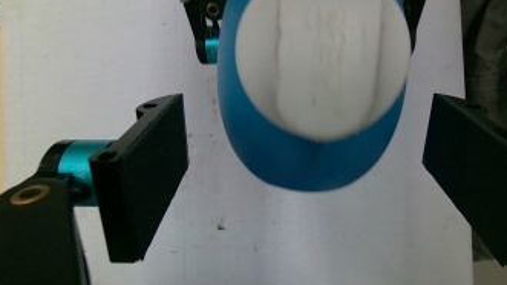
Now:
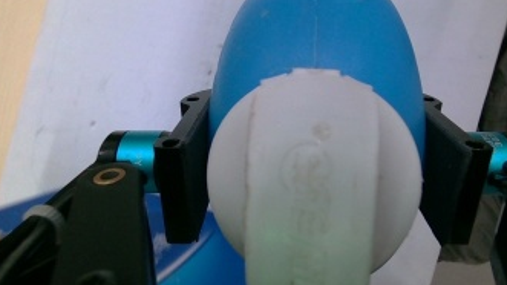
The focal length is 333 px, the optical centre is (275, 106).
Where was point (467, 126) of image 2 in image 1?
hidden
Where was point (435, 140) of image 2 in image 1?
on the gripper
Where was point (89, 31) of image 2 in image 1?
hidden
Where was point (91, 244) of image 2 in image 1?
on the gripper
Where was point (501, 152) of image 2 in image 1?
on the gripper
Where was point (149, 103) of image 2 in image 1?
hidden
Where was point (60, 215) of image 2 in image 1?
on the gripper
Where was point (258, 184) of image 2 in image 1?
moved
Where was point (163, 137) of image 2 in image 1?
on the gripper
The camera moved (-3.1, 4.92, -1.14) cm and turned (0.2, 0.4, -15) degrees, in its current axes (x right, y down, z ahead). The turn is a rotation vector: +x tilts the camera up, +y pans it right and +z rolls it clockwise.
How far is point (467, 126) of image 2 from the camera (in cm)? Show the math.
In image 1: hidden, so can't triangulate
Estimated depth: about 35.2 cm
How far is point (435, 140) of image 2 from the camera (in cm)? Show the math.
In image 1: it moves with the camera, so can't triangulate
Estimated depth: about 8.7 cm
